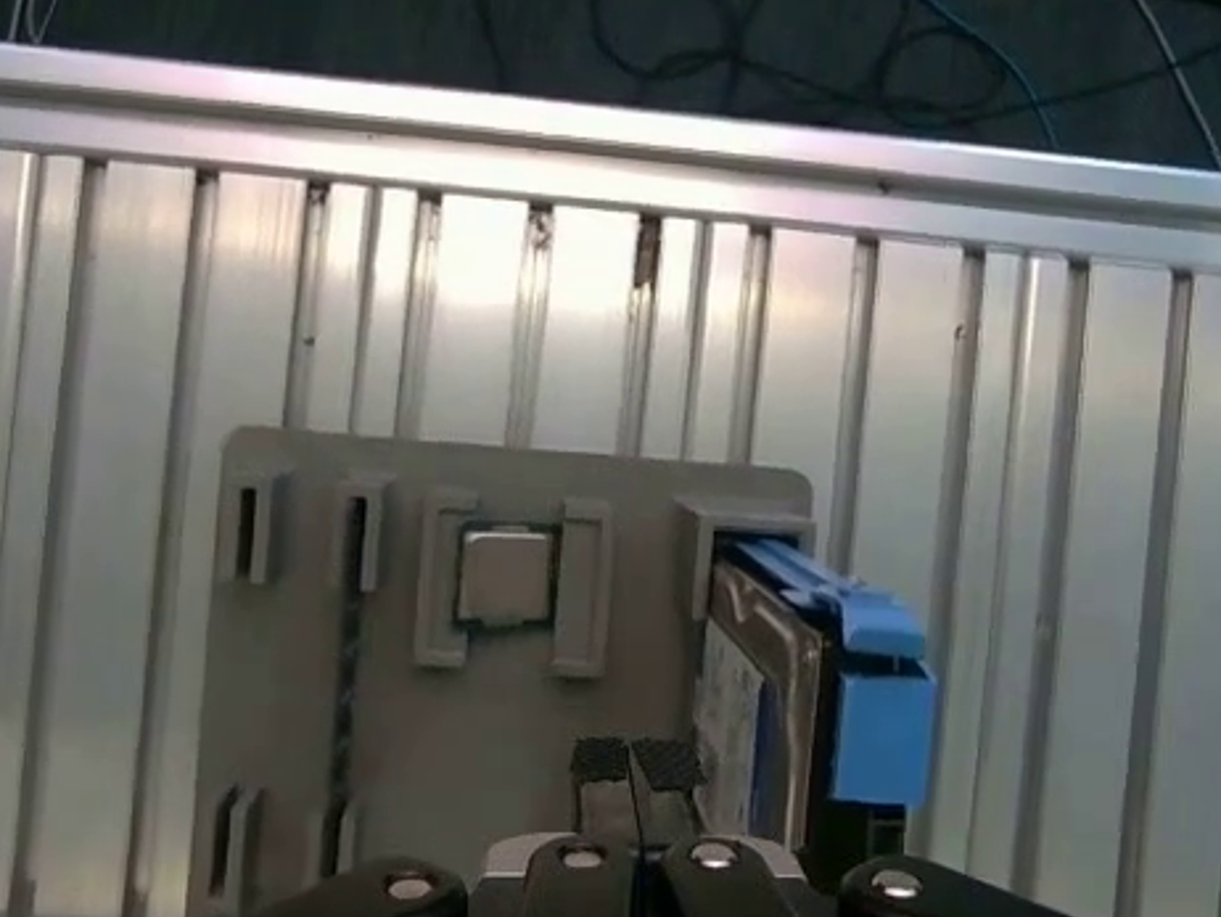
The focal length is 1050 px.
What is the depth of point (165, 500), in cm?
37.3
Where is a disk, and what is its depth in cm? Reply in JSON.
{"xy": [773, 691], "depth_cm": 25.0}
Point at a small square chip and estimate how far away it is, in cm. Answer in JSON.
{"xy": [503, 580], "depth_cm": 35.7}
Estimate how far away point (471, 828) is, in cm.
36.4
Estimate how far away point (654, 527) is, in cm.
36.8
